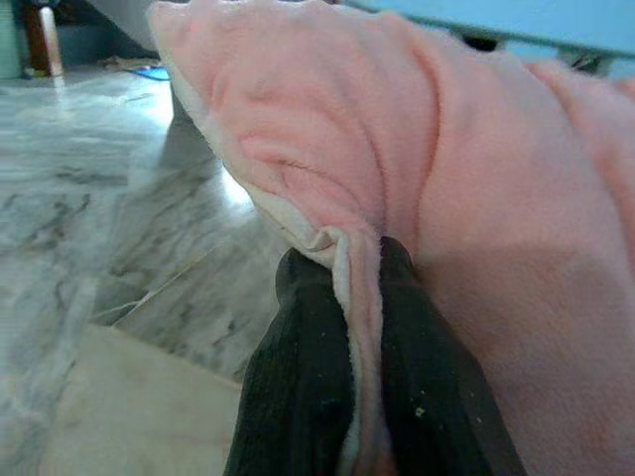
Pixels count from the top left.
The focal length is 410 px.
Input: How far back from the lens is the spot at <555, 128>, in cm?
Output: Roughly 10.2 cm.
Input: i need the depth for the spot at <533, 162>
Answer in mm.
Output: Roughly 94 mm from the viewpoint.
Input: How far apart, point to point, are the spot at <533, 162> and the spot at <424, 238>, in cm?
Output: Roughly 3.1 cm.
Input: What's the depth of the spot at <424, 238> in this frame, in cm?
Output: Estimated at 9.5 cm.
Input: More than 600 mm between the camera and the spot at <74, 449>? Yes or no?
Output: No
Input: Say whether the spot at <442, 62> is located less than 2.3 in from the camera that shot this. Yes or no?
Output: No
